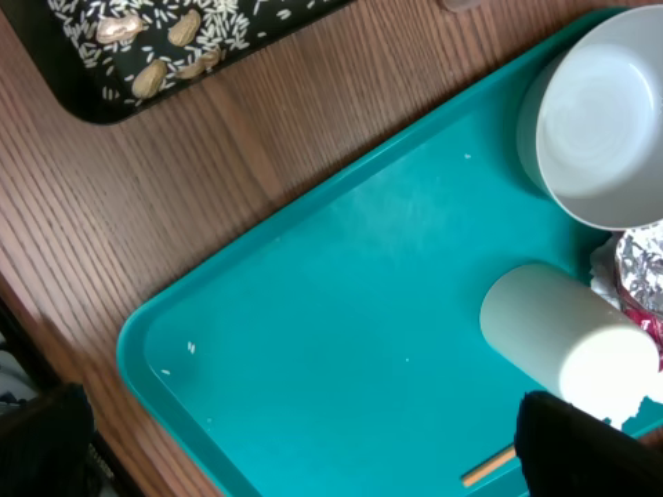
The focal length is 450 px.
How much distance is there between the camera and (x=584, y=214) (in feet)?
0.91

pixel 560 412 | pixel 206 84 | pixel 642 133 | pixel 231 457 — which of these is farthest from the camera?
pixel 231 457

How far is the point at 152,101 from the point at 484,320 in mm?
265

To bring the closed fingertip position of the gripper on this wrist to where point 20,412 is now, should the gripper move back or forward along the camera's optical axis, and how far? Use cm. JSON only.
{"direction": "back", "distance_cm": 2.2}

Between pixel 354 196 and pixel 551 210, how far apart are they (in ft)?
0.45

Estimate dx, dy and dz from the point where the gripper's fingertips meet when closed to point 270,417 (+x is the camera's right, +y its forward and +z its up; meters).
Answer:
(-0.040, 0.240, -0.094)

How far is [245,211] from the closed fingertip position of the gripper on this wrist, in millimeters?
213

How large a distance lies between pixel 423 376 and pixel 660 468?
284 mm

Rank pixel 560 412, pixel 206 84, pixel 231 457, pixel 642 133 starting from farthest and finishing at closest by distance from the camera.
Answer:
pixel 231 457
pixel 642 133
pixel 206 84
pixel 560 412

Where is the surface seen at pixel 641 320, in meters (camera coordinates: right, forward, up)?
(0.195, 0.292, -0.046)

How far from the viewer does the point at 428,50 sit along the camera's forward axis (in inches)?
11.03

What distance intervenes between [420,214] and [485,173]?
0.05 m

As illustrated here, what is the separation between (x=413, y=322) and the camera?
327 millimetres

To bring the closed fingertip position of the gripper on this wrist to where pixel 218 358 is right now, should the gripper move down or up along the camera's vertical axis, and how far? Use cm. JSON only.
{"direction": "down", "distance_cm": 4.5}

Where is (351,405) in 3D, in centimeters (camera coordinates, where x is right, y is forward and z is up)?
(1.5, 34.0, -11.9)

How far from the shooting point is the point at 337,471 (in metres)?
0.36

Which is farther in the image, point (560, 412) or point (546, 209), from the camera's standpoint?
point (546, 209)

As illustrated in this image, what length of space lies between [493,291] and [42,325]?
317 millimetres

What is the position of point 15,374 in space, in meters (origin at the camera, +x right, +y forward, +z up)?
(-0.205, 0.278, -0.082)

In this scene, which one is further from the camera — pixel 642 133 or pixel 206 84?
pixel 642 133

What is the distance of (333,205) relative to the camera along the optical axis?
29.7 centimetres

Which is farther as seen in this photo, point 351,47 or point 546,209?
point 546,209

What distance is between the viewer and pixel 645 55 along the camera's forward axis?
0.917 ft

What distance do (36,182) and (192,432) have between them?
8.08 inches

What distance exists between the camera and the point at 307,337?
1.051ft

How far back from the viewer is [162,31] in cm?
25.4

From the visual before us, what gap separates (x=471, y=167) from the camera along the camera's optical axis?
11.84 inches
